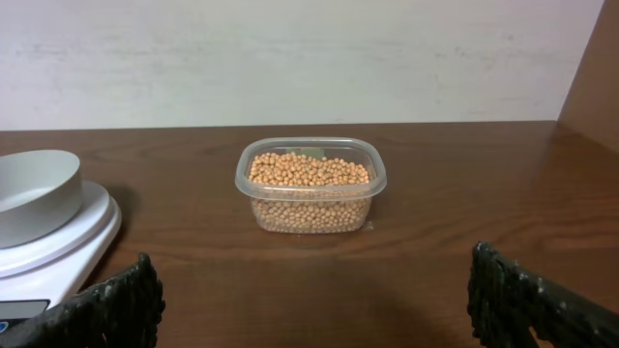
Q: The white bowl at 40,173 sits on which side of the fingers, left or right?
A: left
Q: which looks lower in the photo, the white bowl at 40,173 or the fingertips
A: the fingertips
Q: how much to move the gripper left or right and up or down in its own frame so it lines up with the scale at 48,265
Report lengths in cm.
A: 23.7 left; 12.5 down
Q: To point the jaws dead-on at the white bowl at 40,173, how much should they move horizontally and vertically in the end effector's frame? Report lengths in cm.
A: 29.8 left; 7.4 down
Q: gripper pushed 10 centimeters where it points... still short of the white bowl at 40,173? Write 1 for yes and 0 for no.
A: 1
